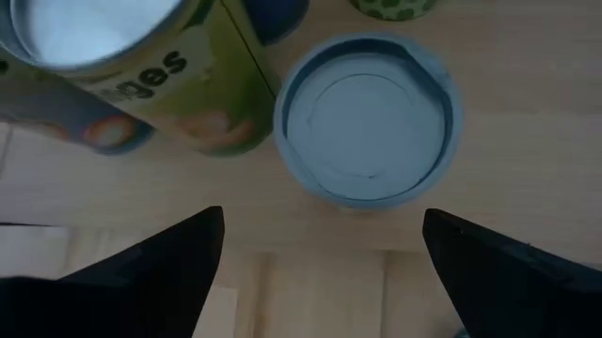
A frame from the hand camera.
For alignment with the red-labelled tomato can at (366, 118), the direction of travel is right.
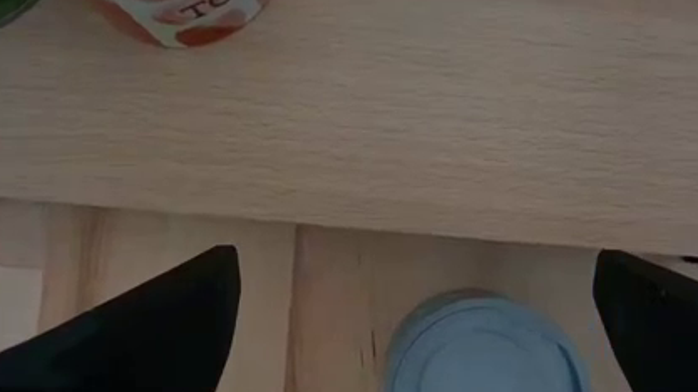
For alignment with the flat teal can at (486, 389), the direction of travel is right.
